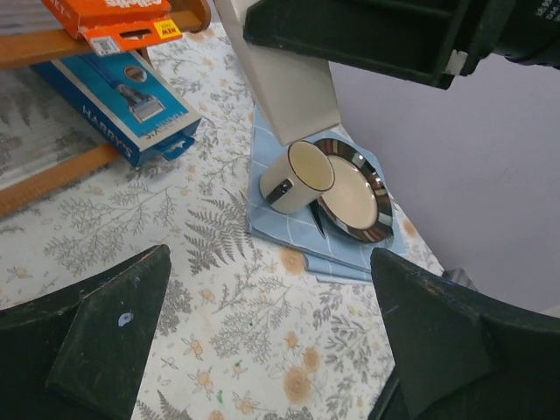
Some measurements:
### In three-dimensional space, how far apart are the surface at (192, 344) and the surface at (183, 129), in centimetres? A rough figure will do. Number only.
26

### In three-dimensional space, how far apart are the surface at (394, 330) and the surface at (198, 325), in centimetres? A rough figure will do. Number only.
31

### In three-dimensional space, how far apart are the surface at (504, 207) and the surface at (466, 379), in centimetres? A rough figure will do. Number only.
76

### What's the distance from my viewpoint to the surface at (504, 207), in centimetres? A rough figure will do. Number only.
70

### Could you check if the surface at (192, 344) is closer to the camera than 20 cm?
No

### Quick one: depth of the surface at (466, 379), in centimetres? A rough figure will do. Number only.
8

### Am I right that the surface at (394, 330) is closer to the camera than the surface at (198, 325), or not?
Yes

